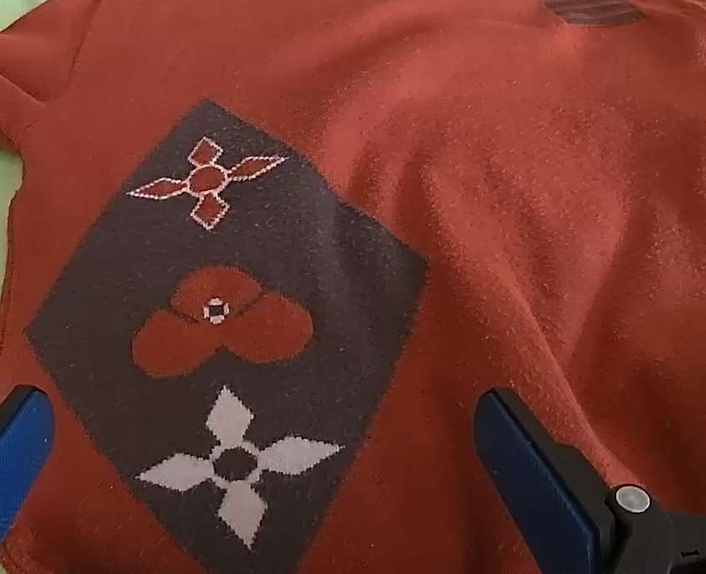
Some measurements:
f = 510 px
Q1. Calculate the distance from the spot at 377,296 to the spot at 676,152. In inches, please. Return JSON.
A1. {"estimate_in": 7.8}

Q2. In this picture, how far from the camera is the spot at 201,73? In inches, please. Return JSON.
A2. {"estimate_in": 11.3}

Q3. What's the camera's distance to the spot at 335,217? In inches, please. Return JSON.
A3. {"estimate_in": 9.2}

